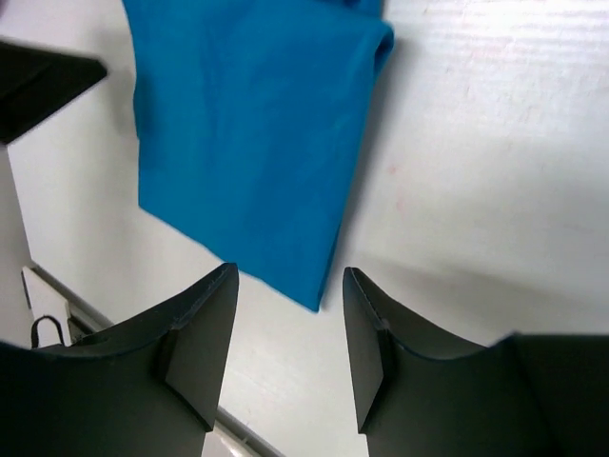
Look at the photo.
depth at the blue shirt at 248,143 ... 27.2 centimeters
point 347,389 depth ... 29.0 centimeters
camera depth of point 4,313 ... 76.0 centimeters
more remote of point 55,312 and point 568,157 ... point 55,312
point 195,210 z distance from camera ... 34.0 centimeters
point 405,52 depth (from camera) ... 20.0 centimeters
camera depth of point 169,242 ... 39.3 centimeters
